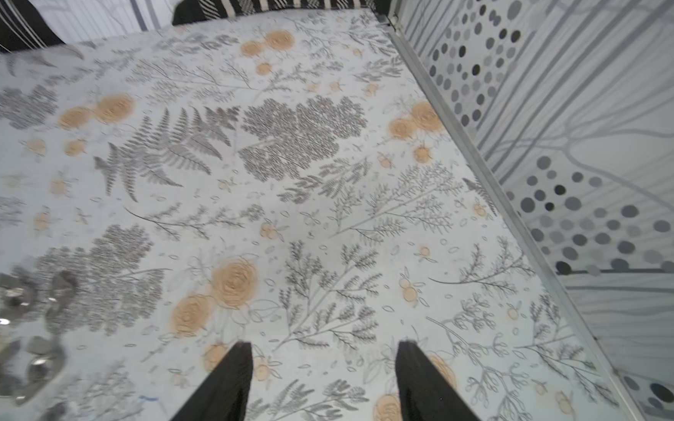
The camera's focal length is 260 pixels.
**Estimate how far from the lens the point at (419, 59) is.
A: 3.757 metres B: 0.427 metres C: 0.882 metres D: 1.820 metres**
B

**Find the distance between the point at (540, 318) and the camera.
A: 0.240 metres B: 0.070 metres C: 0.129 metres**
A

**Say the depth of the point at (374, 367).
A: 0.119 metres B: 0.210 metres**
B

**Please report the distance between the lens and the point at (526, 126).
A: 0.161 metres B: 0.301 metres**
B

**Where along the depth axis is the point at (587, 256), counting from the camera?
A: 0.279 metres B: 0.508 metres C: 0.153 metres**
A

